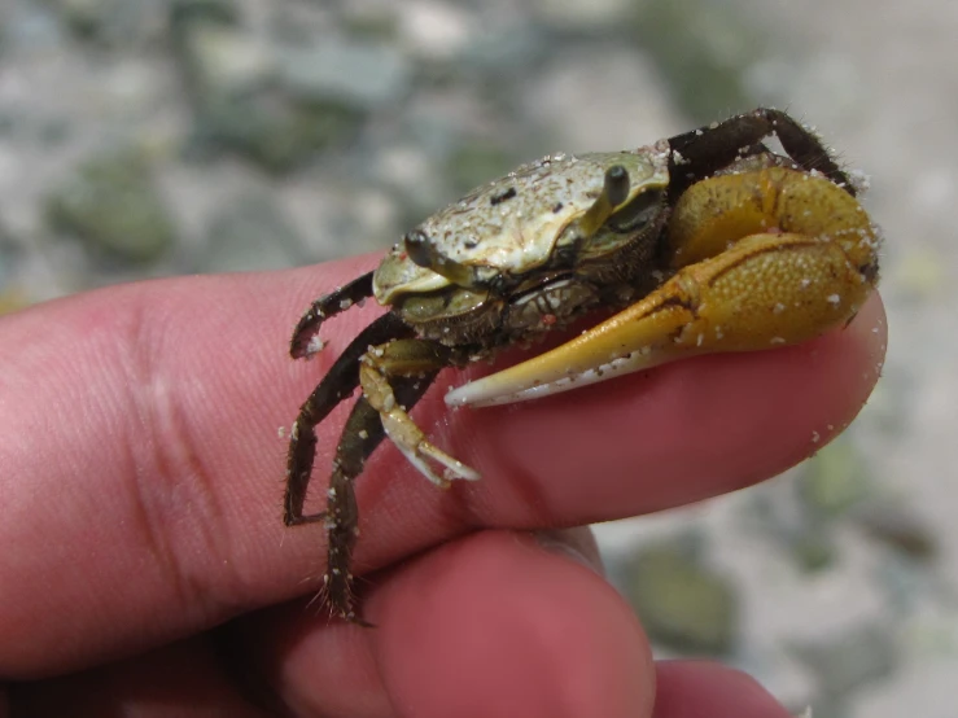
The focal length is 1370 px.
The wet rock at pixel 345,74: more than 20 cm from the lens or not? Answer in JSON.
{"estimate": true}
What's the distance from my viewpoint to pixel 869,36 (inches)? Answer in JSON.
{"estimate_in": 13}
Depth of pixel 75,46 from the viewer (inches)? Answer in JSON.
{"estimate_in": 12}
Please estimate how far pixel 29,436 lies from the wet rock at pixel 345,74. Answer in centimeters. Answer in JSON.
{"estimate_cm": 18}
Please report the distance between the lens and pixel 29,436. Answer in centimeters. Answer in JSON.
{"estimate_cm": 14}
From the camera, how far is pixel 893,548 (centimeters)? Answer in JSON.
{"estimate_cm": 23}
